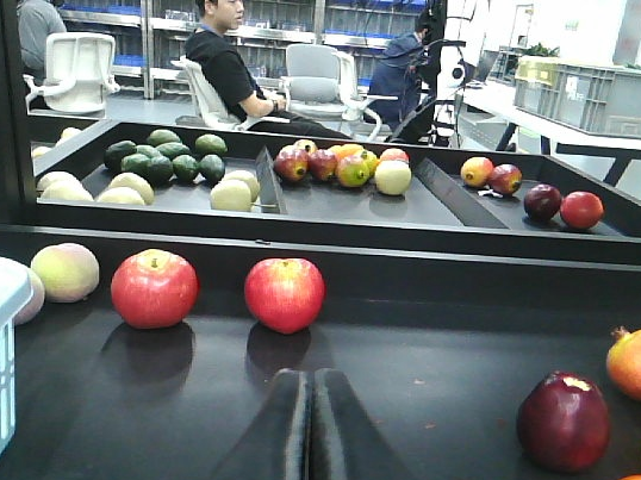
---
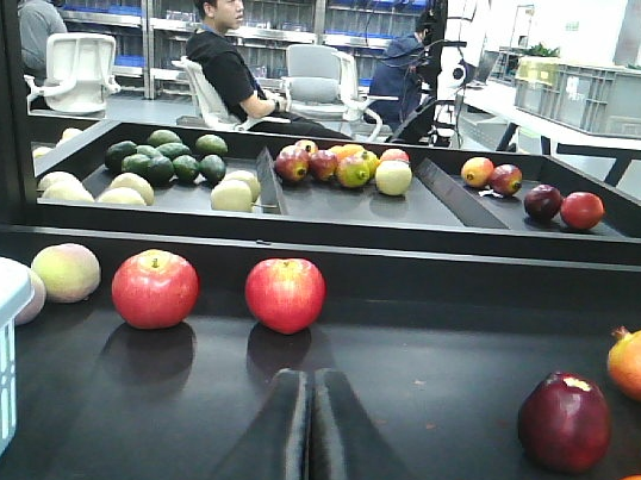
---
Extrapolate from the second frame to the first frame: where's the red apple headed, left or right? Right
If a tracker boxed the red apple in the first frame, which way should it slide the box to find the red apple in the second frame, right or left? Left
